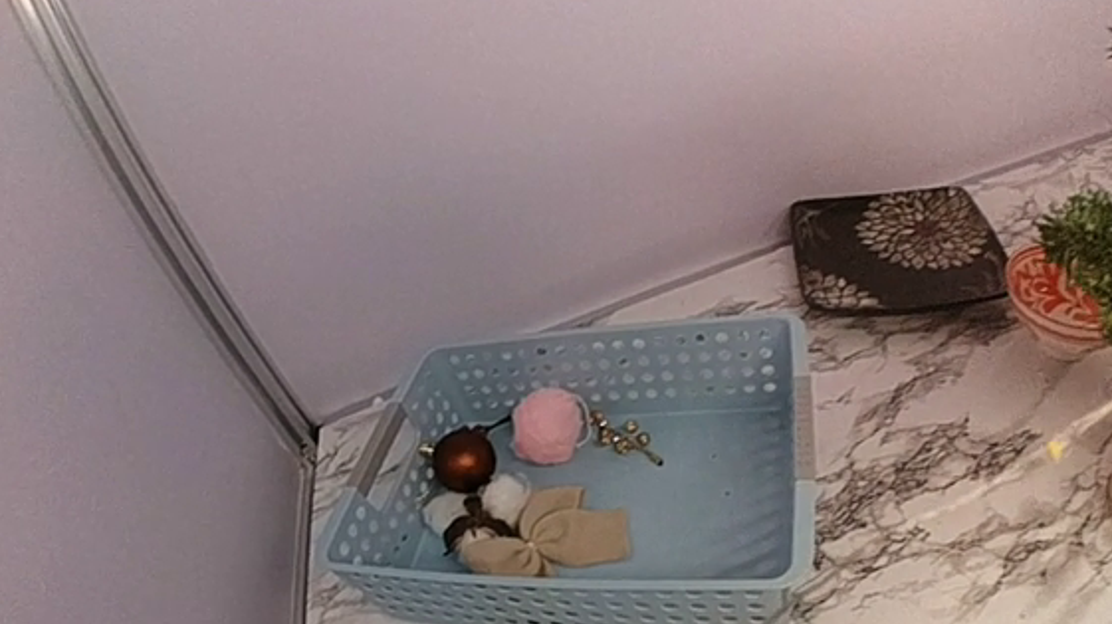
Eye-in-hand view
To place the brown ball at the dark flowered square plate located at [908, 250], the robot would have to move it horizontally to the right in the image.
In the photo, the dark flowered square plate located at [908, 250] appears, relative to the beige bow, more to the right.
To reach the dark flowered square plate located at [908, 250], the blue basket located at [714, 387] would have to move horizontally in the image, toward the right.
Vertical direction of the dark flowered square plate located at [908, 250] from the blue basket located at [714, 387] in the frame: up
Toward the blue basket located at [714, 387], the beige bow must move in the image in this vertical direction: up.
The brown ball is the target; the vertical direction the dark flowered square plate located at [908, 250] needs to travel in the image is down.
